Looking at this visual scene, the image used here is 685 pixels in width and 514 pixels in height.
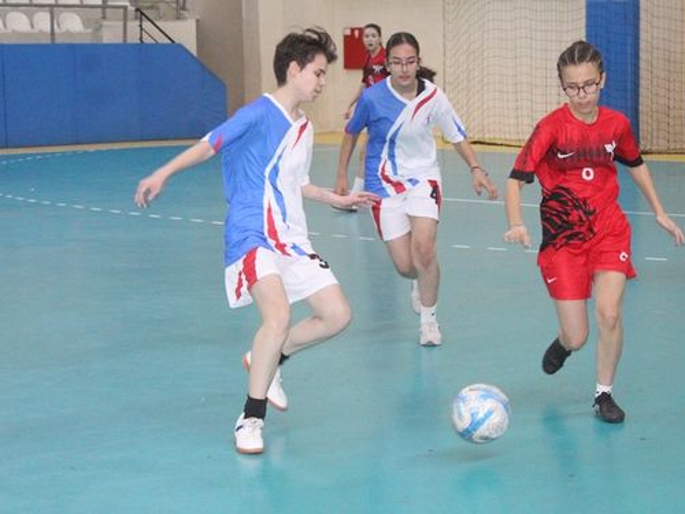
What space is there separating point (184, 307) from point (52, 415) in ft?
9.67

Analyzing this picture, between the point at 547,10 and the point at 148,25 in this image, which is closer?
the point at 547,10

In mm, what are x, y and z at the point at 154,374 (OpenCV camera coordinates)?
(-1071, 670, 7280)

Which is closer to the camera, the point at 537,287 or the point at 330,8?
the point at 537,287

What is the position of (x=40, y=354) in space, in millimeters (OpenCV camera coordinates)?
(-1852, 596, 7864)

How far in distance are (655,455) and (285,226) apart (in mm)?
1948

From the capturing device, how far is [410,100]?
26.0 feet

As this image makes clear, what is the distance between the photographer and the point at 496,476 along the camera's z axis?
5327 mm

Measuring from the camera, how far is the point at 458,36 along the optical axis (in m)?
28.3

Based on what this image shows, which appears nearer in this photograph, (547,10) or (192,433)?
(192,433)

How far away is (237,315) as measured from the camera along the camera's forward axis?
899cm

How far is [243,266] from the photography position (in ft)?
19.0

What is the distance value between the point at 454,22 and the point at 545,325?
20817 mm

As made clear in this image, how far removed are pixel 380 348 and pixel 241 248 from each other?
2.25 m

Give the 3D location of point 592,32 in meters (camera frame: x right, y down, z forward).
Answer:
(4.35, -3.91, 22.09)

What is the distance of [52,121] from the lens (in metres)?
27.7

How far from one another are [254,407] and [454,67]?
23325mm

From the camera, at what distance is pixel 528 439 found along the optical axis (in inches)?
231

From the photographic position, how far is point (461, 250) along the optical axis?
11.8 meters

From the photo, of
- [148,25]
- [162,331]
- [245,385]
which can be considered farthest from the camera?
[148,25]

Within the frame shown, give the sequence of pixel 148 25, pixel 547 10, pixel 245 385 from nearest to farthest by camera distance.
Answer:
pixel 245 385
pixel 547 10
pixel 148 25

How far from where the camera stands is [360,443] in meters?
5.85

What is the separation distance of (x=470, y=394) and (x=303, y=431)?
91 centimetres
